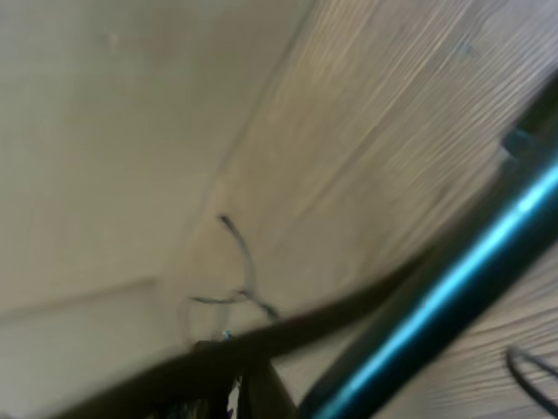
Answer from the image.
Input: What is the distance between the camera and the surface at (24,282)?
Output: 82.5 centimeters
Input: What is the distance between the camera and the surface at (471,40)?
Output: 39.1 centimeters
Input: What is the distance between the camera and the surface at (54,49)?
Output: 42.3 centimeters
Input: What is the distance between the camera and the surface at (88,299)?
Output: 105.2 centimeters
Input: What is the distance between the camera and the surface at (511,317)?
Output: 41.0 centimeters
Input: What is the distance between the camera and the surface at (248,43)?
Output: 53.6 centimeters
